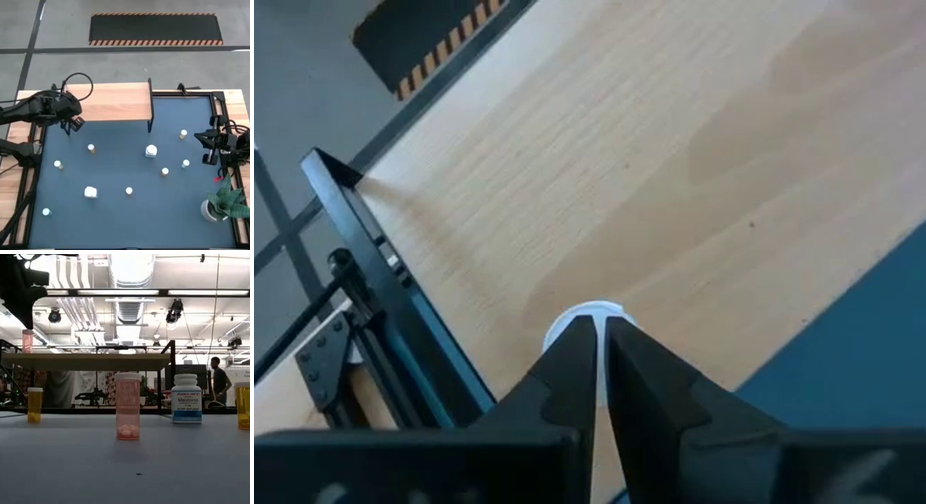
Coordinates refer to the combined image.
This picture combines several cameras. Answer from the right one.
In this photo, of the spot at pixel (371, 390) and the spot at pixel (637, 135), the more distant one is the spot at pixel (371, 390).
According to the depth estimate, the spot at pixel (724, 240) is 6.8in from the camera.
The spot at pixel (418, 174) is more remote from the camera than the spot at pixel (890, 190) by 2.4in.
